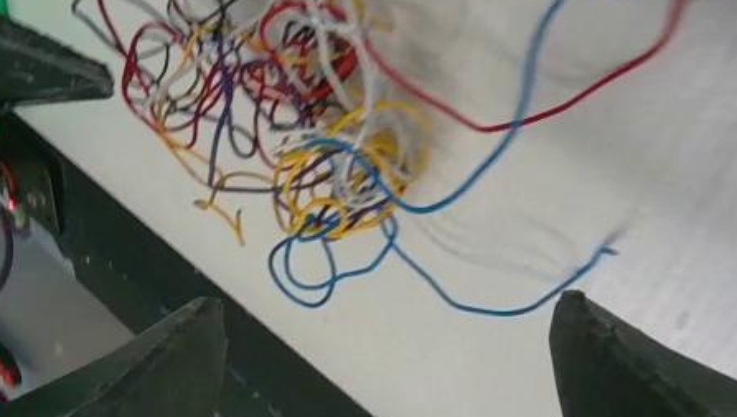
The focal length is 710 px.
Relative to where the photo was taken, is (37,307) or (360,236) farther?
(37,307)

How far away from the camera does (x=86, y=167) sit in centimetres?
46.2

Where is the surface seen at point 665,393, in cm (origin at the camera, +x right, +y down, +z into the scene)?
(3.7, 2.3, 8.8)

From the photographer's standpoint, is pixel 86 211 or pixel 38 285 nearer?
pixel 86 211

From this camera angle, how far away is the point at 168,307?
0.480m

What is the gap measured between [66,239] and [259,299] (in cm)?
22.3

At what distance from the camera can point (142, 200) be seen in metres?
0.433

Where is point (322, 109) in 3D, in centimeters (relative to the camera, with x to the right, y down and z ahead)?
(-1.9, -3.9, 27.9)

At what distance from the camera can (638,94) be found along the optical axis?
20.4cm

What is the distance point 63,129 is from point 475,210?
1.021 ft

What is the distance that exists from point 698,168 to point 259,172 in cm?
20.3

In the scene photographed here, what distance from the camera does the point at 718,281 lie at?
213 mm

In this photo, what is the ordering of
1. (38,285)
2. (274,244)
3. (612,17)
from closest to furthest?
(612,17), (274,244), (38,285)

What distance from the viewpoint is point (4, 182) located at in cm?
55.0

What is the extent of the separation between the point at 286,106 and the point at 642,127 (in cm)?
15.1

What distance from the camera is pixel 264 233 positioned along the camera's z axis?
0.362m

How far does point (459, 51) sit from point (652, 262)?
0.094 metres

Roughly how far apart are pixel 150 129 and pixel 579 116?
9.92 inches

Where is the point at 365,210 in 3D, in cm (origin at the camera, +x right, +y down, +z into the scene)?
(-0.2, 0.0, 28.8)

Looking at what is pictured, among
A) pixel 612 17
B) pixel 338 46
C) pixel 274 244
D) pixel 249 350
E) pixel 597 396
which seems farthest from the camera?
pixel 249 350

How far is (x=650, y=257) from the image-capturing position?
0.224m

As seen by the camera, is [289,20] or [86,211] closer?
[289,20]

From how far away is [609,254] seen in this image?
23.4 cm
